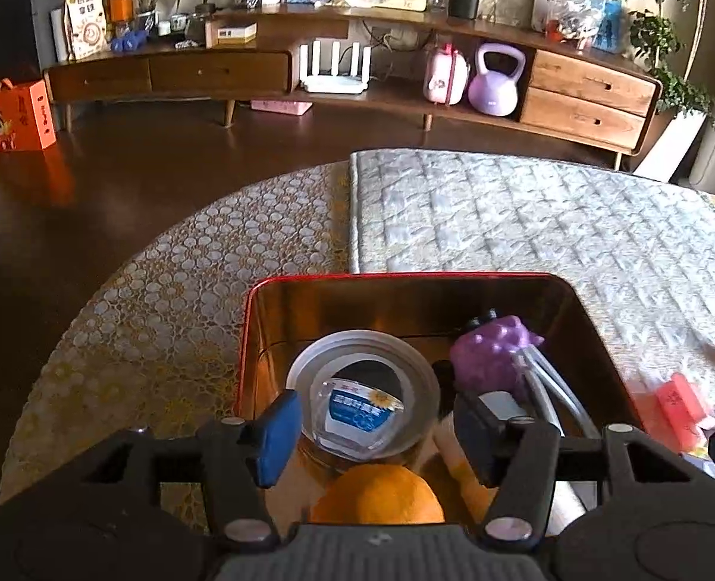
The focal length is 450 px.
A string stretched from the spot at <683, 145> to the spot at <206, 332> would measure one hundred ninety-five centimetres.
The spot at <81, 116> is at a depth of one hundred seventy-six centimetres.
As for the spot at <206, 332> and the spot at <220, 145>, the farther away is the spot at <220, 145>.
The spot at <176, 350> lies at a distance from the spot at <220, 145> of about one hundred forty-seven centimetres.
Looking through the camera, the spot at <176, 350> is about twenty-seven centimetres away.
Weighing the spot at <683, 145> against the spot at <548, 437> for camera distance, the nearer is the spot at <548, 437>.
